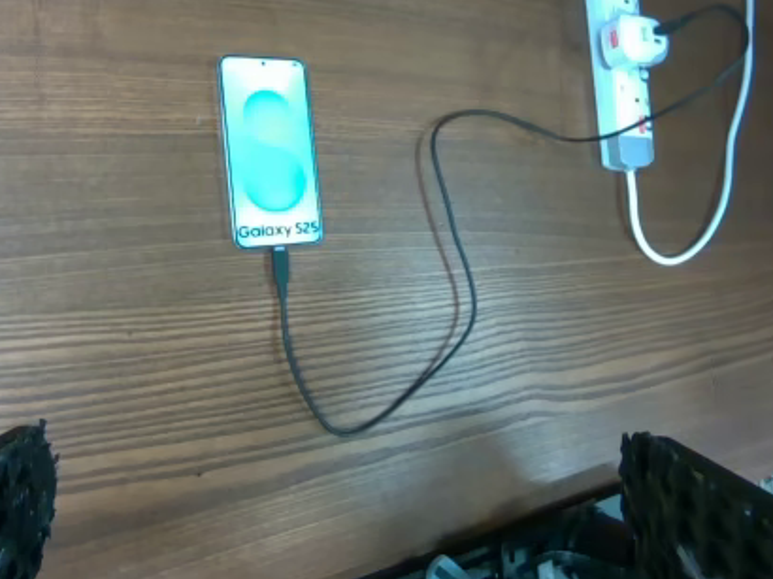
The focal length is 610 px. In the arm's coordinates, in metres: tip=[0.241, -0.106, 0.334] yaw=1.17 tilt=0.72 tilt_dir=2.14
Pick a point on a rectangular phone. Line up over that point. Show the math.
Rectangular phone: at (263, 82)
Spot straight below the gripper: (114, 352)
Error right in the image ≈ 0.095 m
Error up in the image ≈ 0.203 m
Image right, in the arm's axes = (cos(yaw), sin(yaw)) = (cos(1.17), sin(1.17)) = (0.390, 0.921)
Image up, in the arm's axes = (-sin(yaw), cos(yaw)) = (-0.921, 0.390)
Move = error right · image right + error up · image up = 0.095 · (0.390, 0.921) + 0.203 · (-0.921, 0.390) = (-0.150, 0.167) m
Goal = tip + move = (0.241, -0.106) + (-0.150, 0.167) = (0.091, 0.061) m
Length of the move = √((-0.150)² + 0.167²) = 0.224 m
Lined up already (within 0.02 m)? 0.224 ≥ 0.02, so no
